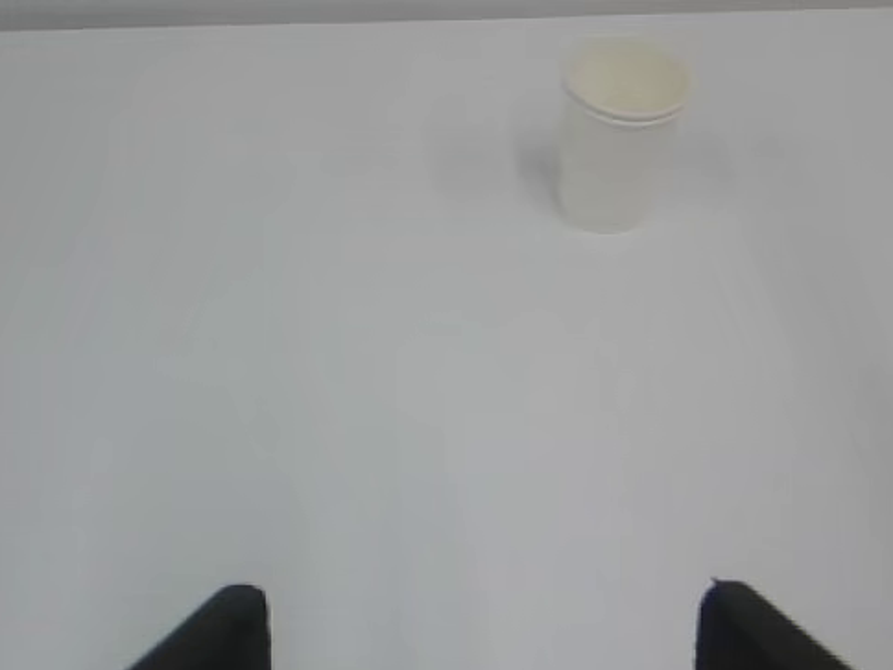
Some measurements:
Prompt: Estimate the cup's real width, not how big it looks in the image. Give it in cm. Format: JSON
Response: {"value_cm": 5.7}

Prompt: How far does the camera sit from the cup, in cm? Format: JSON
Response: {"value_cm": 51.1}

